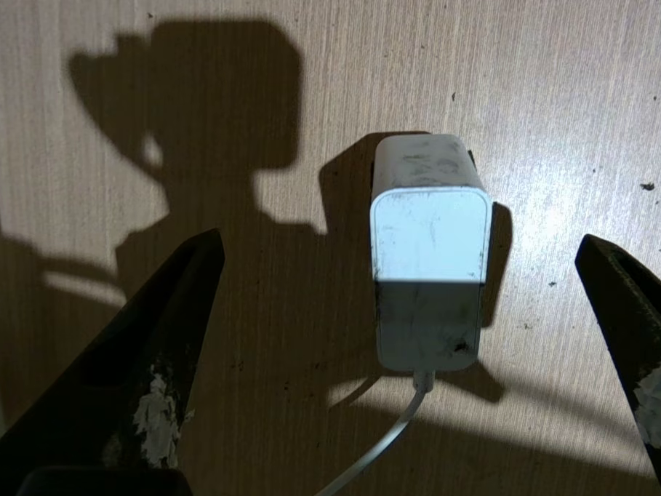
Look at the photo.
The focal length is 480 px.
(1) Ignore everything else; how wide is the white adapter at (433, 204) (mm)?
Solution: Something like 27 mm.
